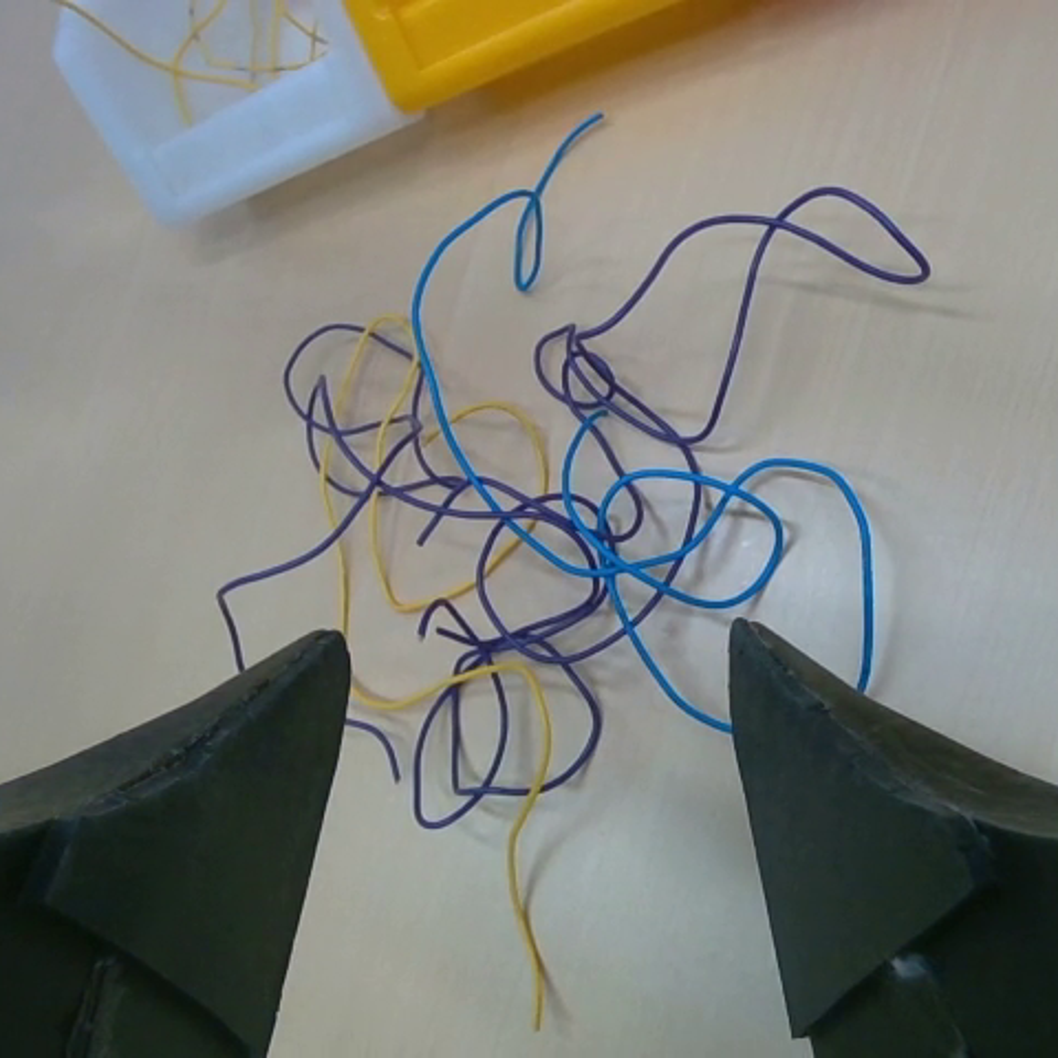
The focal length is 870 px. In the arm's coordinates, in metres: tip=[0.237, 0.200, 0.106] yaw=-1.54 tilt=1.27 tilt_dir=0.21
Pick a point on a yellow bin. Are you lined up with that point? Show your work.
Yellow bin: at (437, 49)
Where the gripper would land, going straight down: (713, 707)
Offset right in the picture ≈ -0.055 m
Offset up in the picture ≈ 0.199 m
Picture right, in the arm's axes = (cos(yaw), sin(yaw)) = (cos(-1.54), sin(-1.54)) = (0.031, -1.000)
Picture up, in the arm's axes = (-sin(yaw), cos(yaw)) = (1.000, 0.031)
Move = offset right × picture right + offset up × picture up = -0.055 × (0.031, -1.000) + 0.199 × (1.000, 0.031) = (0.197, 0.061) m
Goal = tip + move = (0.237, 0.200) + (0.197, 0.061) = (0.434, 0.261) m
Distance to move = √(0.197² + 0.061²) = 0.206 m
Lined up (within 0.02 m)? 0.206 ≥ 0.02, so no
